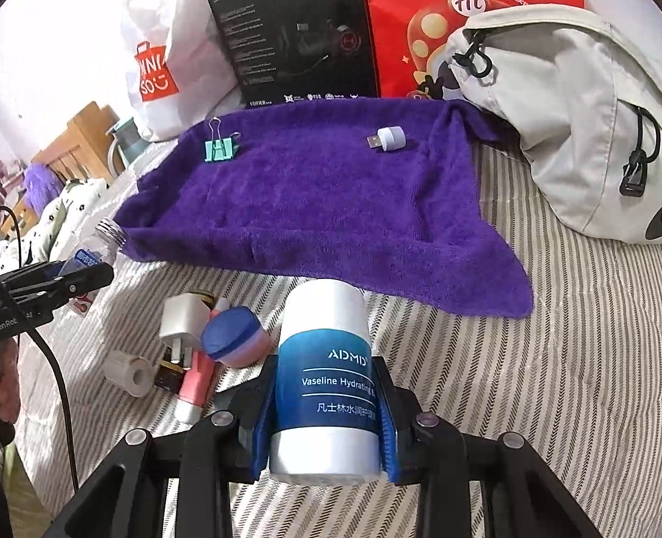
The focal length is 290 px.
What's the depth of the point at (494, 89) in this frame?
16.2 centimetres.
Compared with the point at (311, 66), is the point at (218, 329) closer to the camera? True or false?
True.
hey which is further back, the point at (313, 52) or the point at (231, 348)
The point at (313, 52).
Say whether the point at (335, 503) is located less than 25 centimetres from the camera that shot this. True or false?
True.
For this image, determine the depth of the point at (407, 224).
20.1 centimetres.
